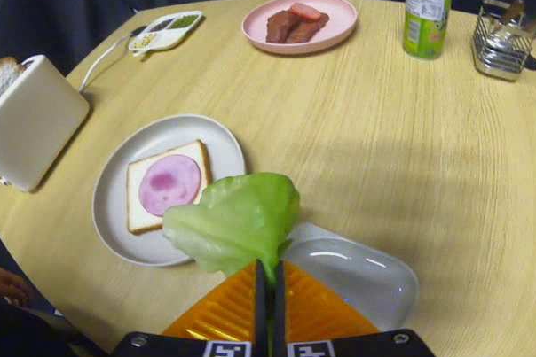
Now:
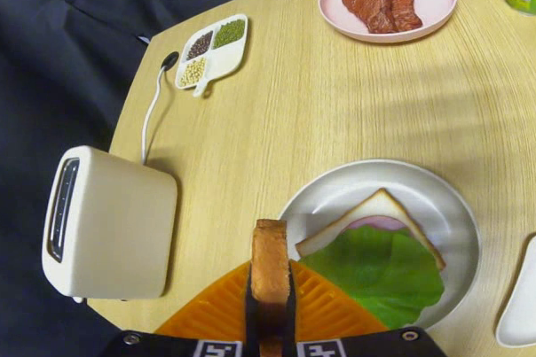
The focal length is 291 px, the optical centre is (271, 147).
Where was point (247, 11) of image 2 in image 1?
[206, 11]
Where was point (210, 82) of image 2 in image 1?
[150, 51]
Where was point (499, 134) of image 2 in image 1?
[315, 132]
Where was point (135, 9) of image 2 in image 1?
out of view
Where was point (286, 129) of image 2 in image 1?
[172, 93]
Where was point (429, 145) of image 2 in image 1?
[252, 123]
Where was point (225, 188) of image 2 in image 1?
[114, 122]
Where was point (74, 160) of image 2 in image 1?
[30, 61]
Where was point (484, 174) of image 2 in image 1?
[284, 159]
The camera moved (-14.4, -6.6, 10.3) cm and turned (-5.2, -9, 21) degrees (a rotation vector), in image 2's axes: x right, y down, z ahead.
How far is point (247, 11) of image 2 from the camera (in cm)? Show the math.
Same point in image 1: (206, 11)
Lens distortion: too large to triangulate
Depth ≈ 52.3 cm
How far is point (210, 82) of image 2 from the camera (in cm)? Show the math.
Same point in image 1: (150, 51)
Lens distortion: too large to triangulate
Depth ≈ 48.3 cm
